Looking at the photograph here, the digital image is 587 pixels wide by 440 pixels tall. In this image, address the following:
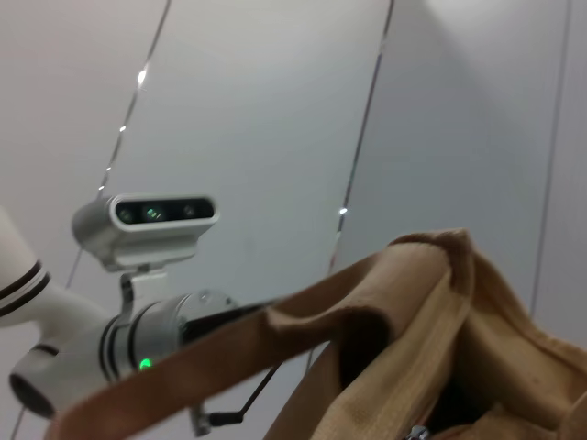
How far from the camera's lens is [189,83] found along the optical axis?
0.86 m

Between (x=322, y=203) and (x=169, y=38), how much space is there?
358 millimetres

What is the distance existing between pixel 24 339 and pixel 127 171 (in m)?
0.26

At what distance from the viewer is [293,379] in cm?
89.8

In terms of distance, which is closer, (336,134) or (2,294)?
(2,294)

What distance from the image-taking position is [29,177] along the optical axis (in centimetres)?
74.4

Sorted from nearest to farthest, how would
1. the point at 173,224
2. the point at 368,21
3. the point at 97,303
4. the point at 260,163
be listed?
the point at 173,224 → the point at 97,303 → the point at 260,163 → the point at 368,21

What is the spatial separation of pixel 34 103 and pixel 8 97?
31 millimetres

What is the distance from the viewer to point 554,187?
0.65m

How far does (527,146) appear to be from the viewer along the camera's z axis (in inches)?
27.57

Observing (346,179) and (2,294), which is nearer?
(2,294)

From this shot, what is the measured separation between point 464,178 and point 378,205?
0.556ft

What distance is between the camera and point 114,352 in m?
0.34

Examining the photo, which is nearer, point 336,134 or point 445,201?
point 445,201

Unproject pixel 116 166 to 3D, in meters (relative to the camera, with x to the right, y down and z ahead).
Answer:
(-0.261, -0.079, 0.799)

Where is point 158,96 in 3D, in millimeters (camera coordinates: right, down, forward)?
(-212, -187, 838)

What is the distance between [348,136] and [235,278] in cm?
33.3

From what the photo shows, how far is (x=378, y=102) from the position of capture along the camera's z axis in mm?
999

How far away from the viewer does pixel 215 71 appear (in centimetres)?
88.7

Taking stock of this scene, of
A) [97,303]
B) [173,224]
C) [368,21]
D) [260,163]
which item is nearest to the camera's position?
[173,224]

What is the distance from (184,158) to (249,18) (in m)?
0.27

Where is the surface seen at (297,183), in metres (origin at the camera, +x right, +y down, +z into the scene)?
(-0.004, -0.063, 0.935)

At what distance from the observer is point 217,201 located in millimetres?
865
